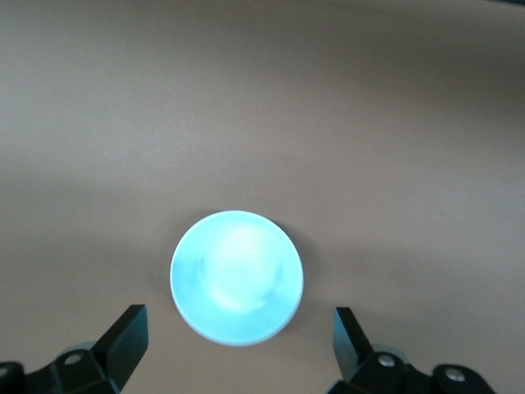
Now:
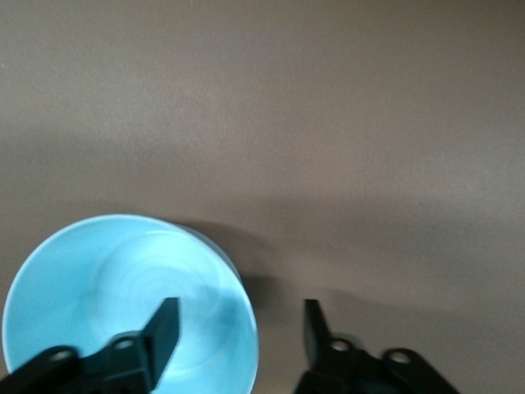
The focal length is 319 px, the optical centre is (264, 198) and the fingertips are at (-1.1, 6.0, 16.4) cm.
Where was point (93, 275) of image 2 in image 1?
[202, 250]
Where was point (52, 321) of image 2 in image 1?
[182, 275]
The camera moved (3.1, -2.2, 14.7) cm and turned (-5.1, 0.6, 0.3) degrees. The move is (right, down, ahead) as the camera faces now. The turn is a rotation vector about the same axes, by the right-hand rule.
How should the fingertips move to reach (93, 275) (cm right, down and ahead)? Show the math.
Match in image 1: (202, 250)
Lens distortion: small
Without the rotation = (202, 250) rotated by (5.1, -0.6, -0.3) degrees = (199, 222)
Shift in x = 199 - 93 = 106 px
Pixels from centre = 199 - 264 = -65 px
Depth = (focal length · move right - pixels from centre · move ahead) / shift = (319 · 3.1 - (-65) · 14.7) / 106 = (988.9 - (-955.5)) / 106 = 1944.4 / 106 = 18.3 cm
Right of the camera = (x - centre x) · depth / focal length = (93 - 264) · 18.3 / 319 = -9.8 cm
Down from the camera = (y - centre y) · depth / focal length = (275 - 198) · 18.3 / 319 = 4.4 cm
From the fingertips = (right, down, depth) - fingertips = (-9.8, 4.4, 18.3) - (-1.1, 6.0, 16.4) = (-8.7, -1.6, 1.9) cm
Between the fingers? no
